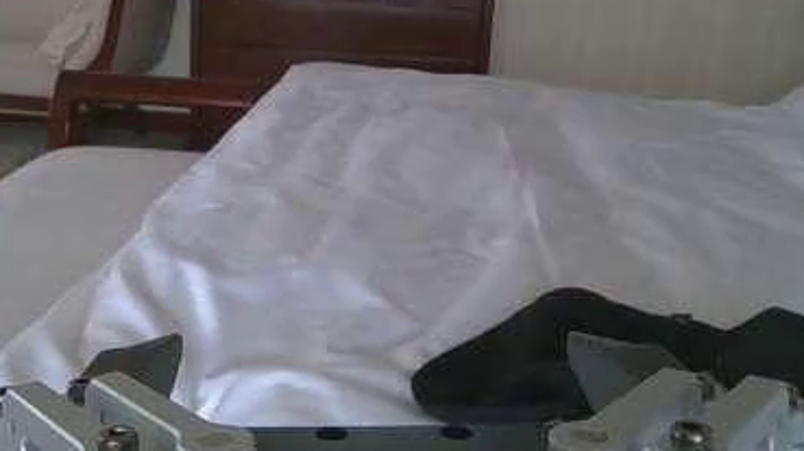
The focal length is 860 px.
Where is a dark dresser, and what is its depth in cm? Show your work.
Position in the image: (279, 1)
Edges: (192, 8), (491, 8)
Size in pixels = 491 - 192 = 299 px
Physical size ≈ 112.3 cm
Distance = focal length * physical size / size in pixels = 860 * 112.3 / 299 = 323.0 cm
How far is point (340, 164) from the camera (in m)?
1.10
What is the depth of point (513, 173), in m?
1.05
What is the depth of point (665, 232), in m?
0.90
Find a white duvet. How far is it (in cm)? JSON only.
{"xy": [382, 210], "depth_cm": 90.5}
